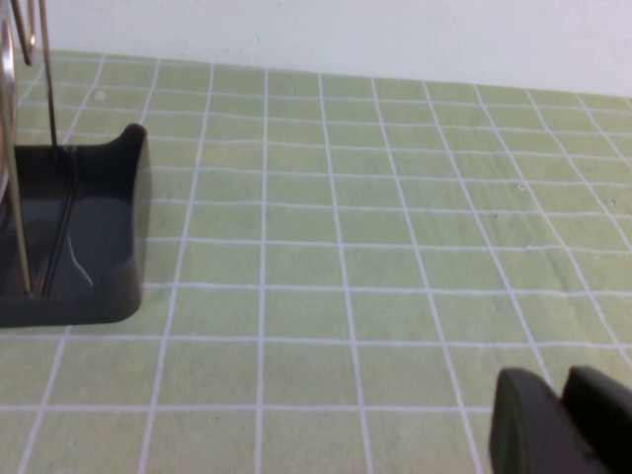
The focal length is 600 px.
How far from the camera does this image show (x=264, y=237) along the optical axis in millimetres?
400

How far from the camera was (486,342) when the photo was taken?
35.0 centimetres

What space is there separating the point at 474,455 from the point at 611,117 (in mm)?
424

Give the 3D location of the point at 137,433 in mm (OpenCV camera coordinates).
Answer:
(-83, 86, 285)

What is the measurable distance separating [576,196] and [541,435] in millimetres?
428

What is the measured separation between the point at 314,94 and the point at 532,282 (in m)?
0.275

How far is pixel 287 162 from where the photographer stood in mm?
471

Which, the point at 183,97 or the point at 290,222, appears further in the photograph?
the point at 183,97

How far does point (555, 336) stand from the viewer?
1.178 ft

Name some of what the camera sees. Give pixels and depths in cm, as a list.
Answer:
- rack [89, 248]: 37.8 cm

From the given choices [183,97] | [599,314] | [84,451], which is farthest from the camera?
[183,97]

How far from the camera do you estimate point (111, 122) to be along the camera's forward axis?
0.488m

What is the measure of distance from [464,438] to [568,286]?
0.148 meters

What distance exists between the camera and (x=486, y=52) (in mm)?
584

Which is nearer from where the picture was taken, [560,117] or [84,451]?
[84,451]

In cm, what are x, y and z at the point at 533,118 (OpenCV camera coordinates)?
(20.5, -12.4, 56.5)

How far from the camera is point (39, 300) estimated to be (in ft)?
1.025

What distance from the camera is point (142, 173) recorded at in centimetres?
39.5
